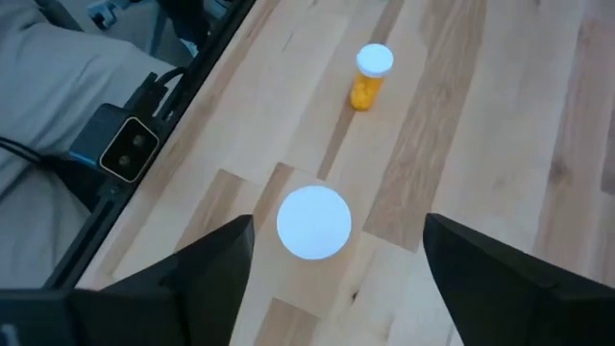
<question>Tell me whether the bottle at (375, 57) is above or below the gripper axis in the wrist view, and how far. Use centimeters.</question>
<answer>5.6 cm up</answer>
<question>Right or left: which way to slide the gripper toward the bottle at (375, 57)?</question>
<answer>right</answer>
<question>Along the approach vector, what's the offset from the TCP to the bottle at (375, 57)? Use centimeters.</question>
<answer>15.2 cm</answer>
